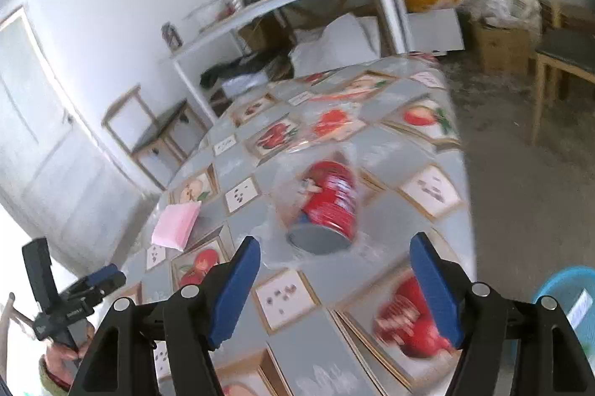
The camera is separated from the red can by 22.8 centimetres.
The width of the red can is 5.4 centimetres.
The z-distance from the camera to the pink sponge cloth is 36.0 centimetres.
